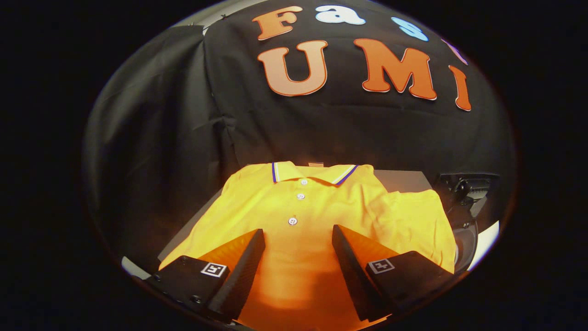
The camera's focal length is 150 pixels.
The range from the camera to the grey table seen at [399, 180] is 0.25 meters.
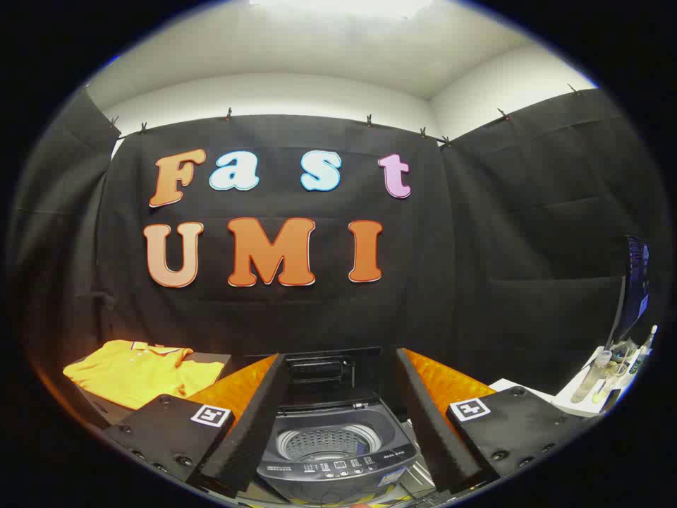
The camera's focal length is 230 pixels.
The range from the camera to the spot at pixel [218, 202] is 0.87 meters.
